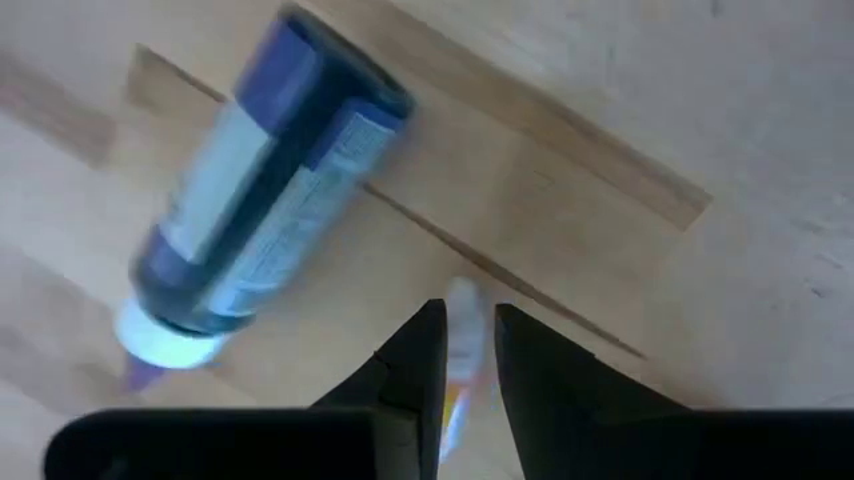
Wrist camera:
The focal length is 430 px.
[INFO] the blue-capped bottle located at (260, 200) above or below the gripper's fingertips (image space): above
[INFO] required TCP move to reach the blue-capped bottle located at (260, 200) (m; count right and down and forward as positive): (-0.05, -0.03, 0.00)
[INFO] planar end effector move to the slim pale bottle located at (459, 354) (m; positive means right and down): (0.00, 0.02)
